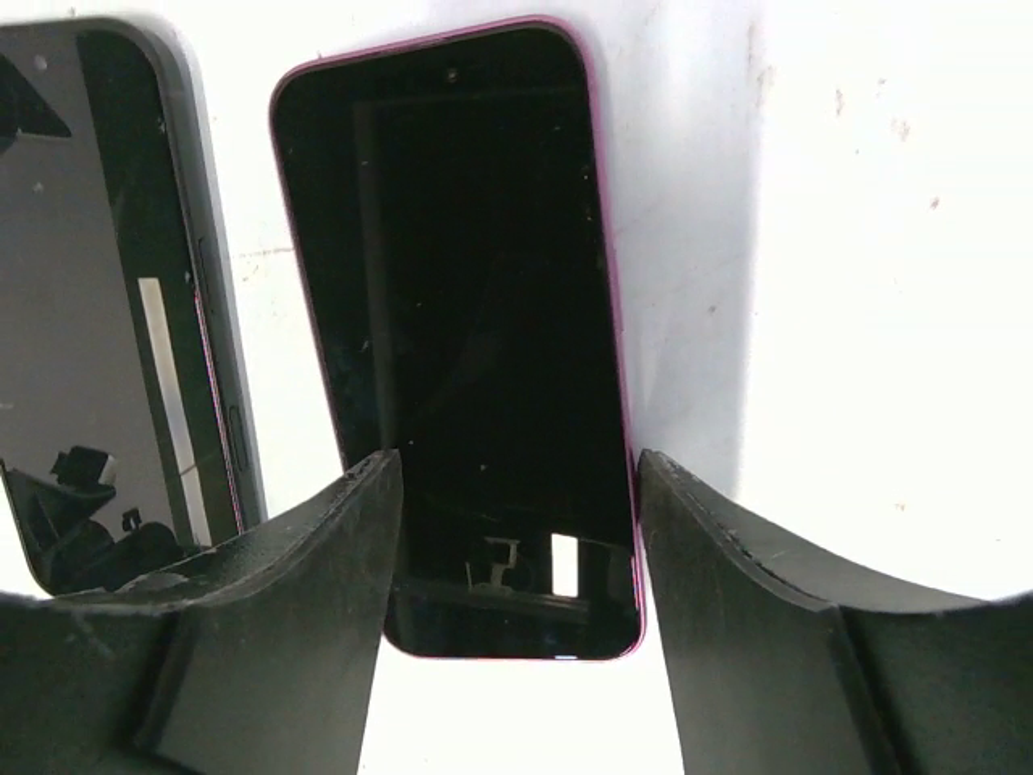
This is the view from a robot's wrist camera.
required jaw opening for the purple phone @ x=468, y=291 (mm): 69
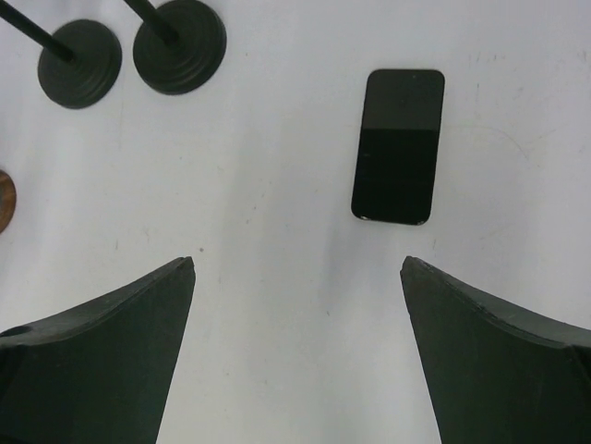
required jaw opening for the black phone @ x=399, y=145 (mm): 71
